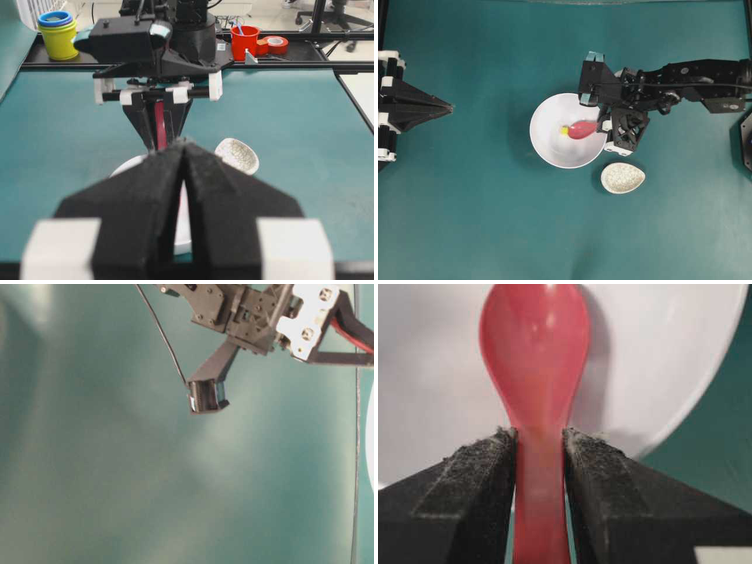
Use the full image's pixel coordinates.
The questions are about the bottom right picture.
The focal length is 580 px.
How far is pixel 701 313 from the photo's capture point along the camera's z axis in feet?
0.538

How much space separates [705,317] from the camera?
0.162 m

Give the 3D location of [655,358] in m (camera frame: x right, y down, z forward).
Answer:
(0.027, -0.020, 0.175)

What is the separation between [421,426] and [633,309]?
8.0 cm

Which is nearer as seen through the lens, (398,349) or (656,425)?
(656,425)

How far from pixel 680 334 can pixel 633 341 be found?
0.019 m

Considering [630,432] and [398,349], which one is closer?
[630,432]

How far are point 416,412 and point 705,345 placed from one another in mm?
96

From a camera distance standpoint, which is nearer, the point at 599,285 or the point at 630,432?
the point at 630,432

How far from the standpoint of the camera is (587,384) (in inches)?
7.39

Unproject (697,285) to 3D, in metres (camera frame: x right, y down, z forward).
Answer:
(0.038, -0.040, 0.167)

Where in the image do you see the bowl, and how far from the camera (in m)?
(383, 331), 0.202 m

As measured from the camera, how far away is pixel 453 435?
0.627 feet

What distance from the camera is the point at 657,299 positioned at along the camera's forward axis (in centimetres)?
18.2

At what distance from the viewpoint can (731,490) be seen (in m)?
0.233

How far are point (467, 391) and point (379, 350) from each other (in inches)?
1.32

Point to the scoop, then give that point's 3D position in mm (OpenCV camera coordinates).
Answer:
(537,331), at (-9, -31, 192)

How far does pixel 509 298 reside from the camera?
196mm

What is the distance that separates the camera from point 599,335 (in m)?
0.195
